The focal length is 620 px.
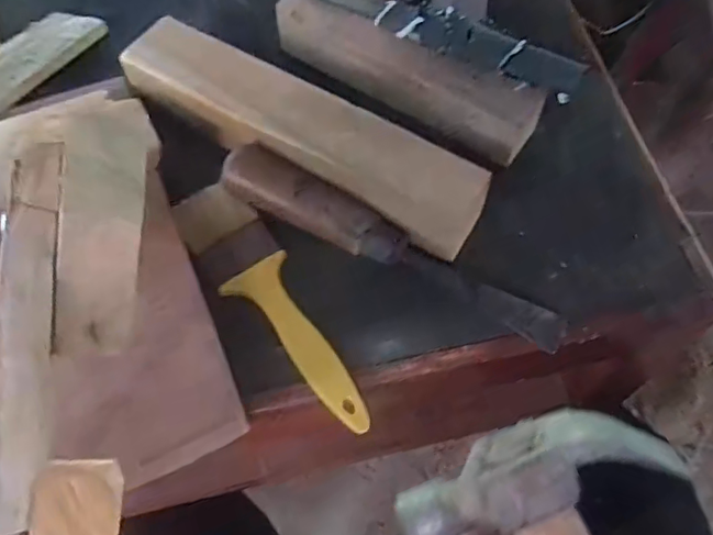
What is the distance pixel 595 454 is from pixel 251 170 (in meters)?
0.246

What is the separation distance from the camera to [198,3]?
488mm

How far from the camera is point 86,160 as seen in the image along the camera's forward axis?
192 mm

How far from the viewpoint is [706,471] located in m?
1.071

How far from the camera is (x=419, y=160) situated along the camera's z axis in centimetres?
35.1

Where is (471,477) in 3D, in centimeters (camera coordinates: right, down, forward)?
(4.9, 8.8, 26.2)

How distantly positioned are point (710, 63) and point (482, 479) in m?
0.828

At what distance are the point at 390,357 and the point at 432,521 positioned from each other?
11.6 centimetres

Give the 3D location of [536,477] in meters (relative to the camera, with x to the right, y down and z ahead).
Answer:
(0.076, 0.088, 0.258)

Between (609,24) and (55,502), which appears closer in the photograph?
(55,502)

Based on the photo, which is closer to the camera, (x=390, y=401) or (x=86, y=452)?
(x=86, y=452)

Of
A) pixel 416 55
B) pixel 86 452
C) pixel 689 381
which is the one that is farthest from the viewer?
pixel 689 381

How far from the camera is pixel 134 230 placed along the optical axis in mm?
196

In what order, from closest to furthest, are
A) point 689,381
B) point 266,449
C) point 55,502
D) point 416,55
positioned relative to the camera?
1. point 55,502
2. point 416,55
3. point 266,449
4. point 689,381

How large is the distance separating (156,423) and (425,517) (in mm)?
144

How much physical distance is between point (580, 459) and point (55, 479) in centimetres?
19.4

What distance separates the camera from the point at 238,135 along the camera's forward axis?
1.301 feet

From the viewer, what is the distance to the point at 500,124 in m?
0.379

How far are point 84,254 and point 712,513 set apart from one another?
1.225 metres

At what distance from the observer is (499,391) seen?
0.537 meters

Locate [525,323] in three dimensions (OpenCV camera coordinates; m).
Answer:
(0.099, 0.032, 0.357)

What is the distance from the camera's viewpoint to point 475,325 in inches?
14.18

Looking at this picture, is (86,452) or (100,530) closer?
(100,530)
